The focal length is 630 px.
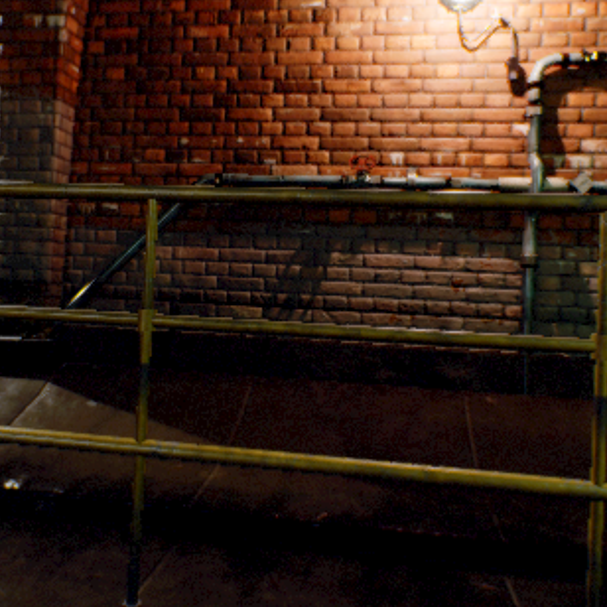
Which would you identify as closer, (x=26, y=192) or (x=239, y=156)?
(x=26, y=192)

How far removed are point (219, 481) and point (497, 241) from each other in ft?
7.18

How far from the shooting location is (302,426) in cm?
350

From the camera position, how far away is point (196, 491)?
110 inches

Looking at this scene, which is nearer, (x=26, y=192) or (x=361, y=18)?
(x=26, y=192)

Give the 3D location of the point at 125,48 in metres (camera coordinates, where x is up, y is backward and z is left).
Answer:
(1.73, -4.13, 1.21)

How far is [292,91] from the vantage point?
4.01m

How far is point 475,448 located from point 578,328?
3.54 ft

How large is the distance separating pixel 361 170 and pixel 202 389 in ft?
5.32

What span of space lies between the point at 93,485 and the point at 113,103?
8.45 feet

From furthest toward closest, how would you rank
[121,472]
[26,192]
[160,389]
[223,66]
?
[223,66]
[160,389]
[121,472]
[26,192]

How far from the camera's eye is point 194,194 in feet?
5.89

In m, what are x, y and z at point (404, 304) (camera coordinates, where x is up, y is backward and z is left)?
(0.00, -3.96, -0.62)

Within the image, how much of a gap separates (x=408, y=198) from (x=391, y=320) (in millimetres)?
2295

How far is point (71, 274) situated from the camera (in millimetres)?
4220

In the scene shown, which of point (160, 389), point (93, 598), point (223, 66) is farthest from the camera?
point (223, 66)

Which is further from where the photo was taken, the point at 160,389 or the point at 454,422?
the point at 160,389

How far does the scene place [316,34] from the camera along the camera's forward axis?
3978 mm

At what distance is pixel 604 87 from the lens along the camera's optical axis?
3.78m

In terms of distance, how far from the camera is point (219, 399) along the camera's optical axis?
3724 mm

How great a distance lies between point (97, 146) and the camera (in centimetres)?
418

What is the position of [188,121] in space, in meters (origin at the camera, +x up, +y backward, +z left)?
(1.21, -4.10, 0.77)

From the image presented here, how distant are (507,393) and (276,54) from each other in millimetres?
2552
